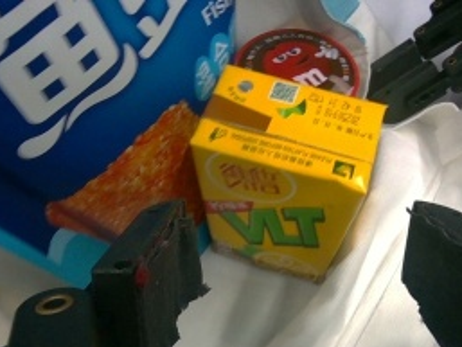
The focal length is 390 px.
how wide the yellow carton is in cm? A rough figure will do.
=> 6 cm or so.
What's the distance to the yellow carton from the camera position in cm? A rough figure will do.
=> 14 cm or so.
